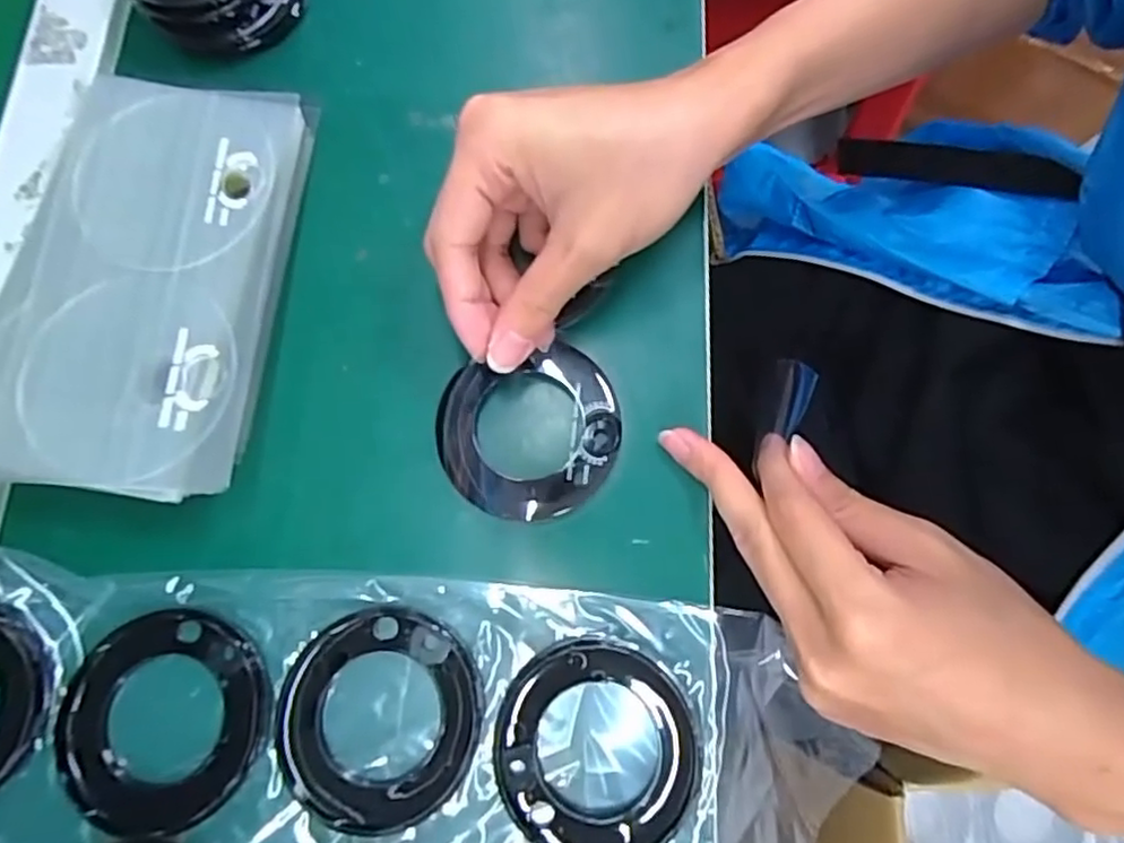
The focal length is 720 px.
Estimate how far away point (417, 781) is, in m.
0.278
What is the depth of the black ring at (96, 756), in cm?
27.8
